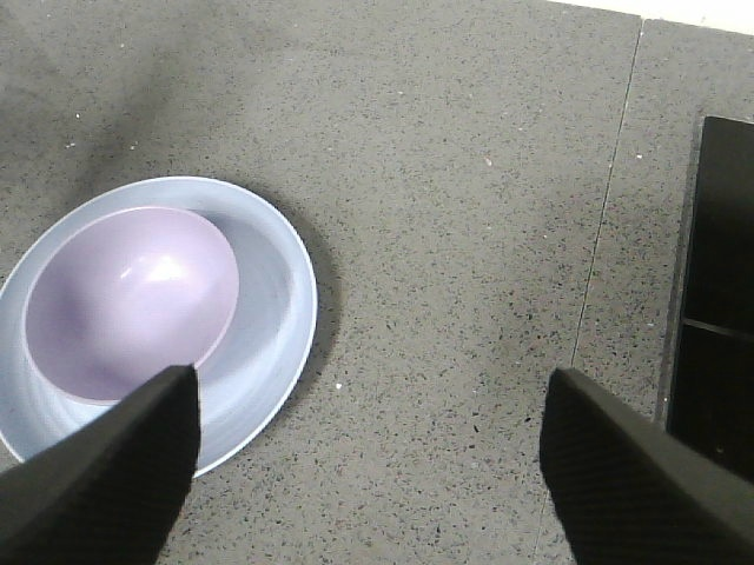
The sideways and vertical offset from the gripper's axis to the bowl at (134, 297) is 17.1 centimetres left and 10.2 centimetres down.
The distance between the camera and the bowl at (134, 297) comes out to 41.9 centimetres.
